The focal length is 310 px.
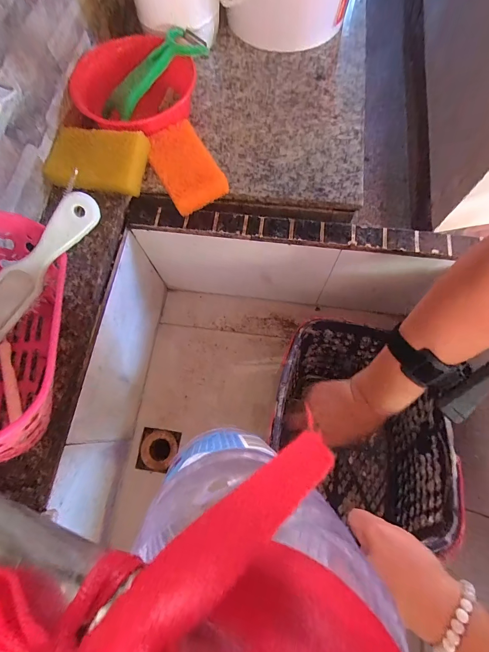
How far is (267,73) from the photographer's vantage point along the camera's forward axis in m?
0.518

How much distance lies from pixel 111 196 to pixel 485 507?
23.32 inches

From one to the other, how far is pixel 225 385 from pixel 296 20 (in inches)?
24.80

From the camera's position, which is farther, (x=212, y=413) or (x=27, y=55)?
(x=212, y=413)

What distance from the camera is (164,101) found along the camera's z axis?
0.484 metres

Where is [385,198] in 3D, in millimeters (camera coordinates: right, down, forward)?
(591, -535, 1307)

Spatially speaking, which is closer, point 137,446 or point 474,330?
point 474,330

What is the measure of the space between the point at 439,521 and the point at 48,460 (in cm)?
40.3

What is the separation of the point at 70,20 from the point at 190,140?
0.763ft

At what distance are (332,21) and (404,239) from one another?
0.426 meters

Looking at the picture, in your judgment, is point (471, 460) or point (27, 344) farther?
point (471, 460)

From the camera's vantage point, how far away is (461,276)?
0.880 ft

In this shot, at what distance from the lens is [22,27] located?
0.359m

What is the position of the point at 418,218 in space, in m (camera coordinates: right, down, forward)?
(0.691, -0.426, 1.236)

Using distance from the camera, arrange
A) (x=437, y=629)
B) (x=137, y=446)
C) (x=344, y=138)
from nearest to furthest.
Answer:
(x=437, y=629), (x=344, y=138), (x=137, y=446)

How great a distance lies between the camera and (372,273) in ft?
1.525

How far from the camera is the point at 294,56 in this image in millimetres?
524

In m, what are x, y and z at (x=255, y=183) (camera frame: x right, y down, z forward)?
(0.015, -0.198, 0.432)

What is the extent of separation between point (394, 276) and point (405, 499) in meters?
0.303

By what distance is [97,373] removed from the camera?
406 mm

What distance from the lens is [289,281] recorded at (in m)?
0.521

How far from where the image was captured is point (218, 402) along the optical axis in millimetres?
542

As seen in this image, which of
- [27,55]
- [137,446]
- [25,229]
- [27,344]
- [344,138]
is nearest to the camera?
[25,229]
